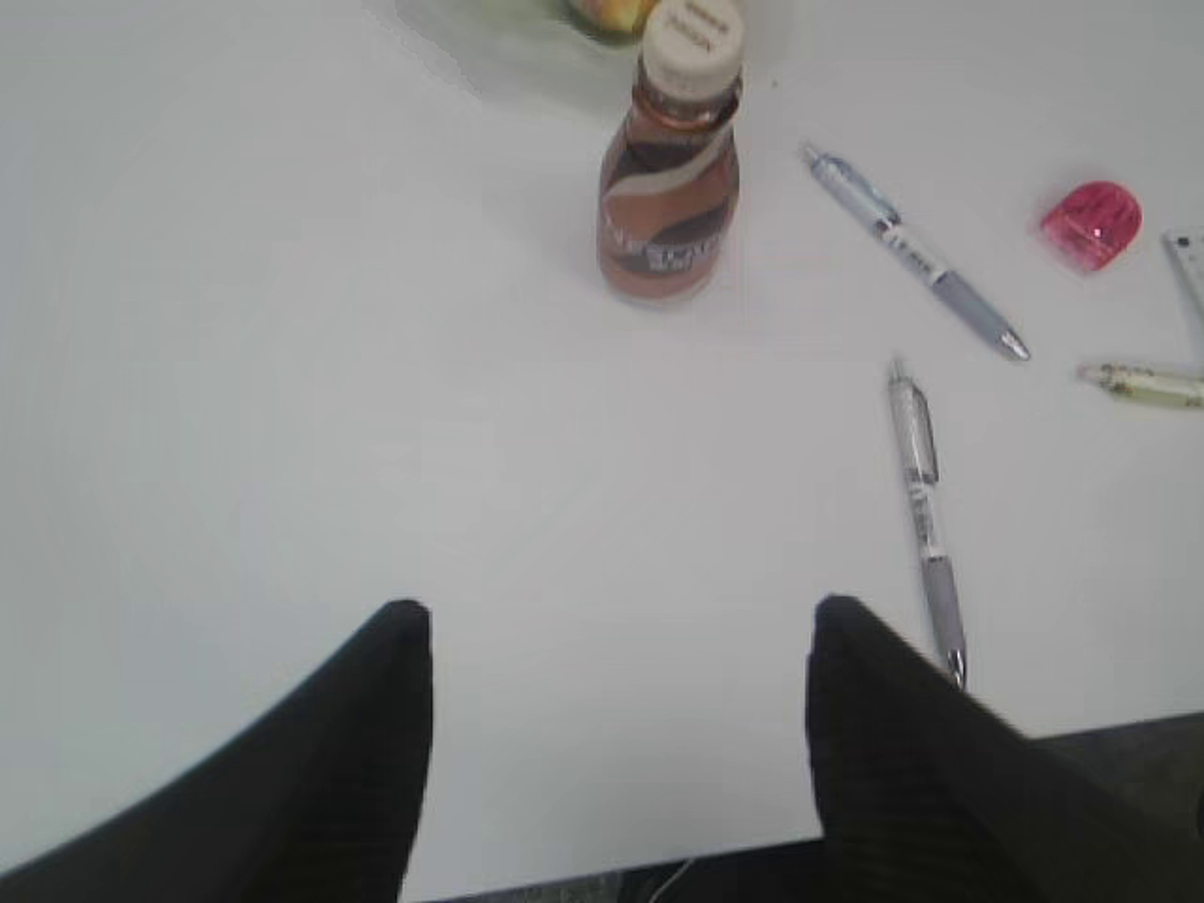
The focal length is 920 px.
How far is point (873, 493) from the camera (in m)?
0.416
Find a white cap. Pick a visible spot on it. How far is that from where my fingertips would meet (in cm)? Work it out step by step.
Where the fingertips would meet: at (622, 665), depth ≈ 12.0 cm
White cap: at (691, 36), depth ≈ 29.1 cm
Forward = object depth − fingertip depth = 29.1 − 12.0 = 17.1 cm
Right of the fingertips ≈ 2.5 cm
Down from the fingertips ≈ -15.2 cm
Straight-line distance = √(forward² + right² + down²) = √(17.1² + 2.5² + (-15.2)²) = 23.0 cm
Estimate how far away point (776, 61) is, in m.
0.482
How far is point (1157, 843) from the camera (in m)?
0.068
